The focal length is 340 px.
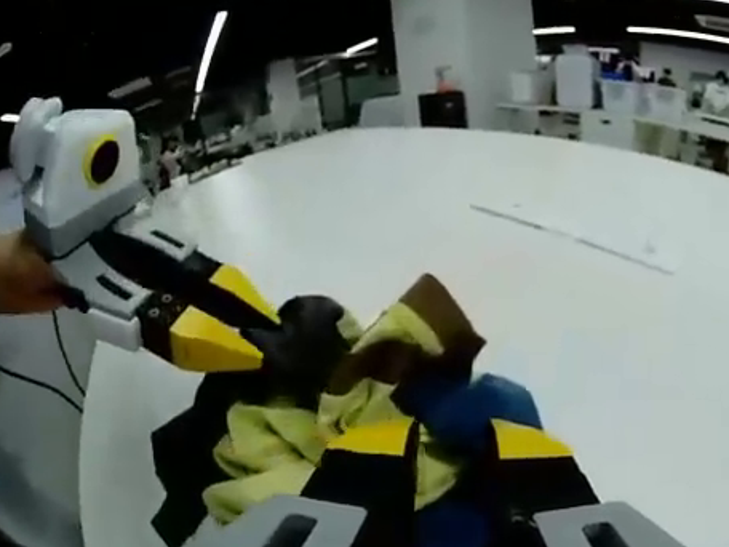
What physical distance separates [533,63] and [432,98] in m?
1.264

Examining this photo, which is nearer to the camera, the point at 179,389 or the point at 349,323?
the point at 349,323

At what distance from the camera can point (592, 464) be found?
0.127 metres

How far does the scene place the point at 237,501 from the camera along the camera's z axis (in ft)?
0.380

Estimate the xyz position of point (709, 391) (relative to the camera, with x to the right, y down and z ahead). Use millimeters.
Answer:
(215, 82, 123)

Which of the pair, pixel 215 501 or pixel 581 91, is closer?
pixel 215 501

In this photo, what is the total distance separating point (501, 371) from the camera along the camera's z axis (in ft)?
0.664

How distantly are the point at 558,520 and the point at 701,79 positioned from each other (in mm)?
6398

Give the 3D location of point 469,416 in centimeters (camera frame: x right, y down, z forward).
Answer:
(4.2, 6.1, 12.9)

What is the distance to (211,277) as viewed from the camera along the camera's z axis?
17.9cm

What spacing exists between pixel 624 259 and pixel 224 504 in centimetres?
38.2

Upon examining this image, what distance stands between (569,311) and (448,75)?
285.3cm

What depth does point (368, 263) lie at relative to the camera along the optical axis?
0.376m

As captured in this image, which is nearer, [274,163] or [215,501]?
[215,501]

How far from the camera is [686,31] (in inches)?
93.04

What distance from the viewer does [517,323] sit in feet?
0.785

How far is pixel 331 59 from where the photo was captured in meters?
4.835

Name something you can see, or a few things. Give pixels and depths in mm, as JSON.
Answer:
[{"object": "white pillar", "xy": [464, 29], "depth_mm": 2171}, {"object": "garment", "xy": [278, 435], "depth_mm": 157}]
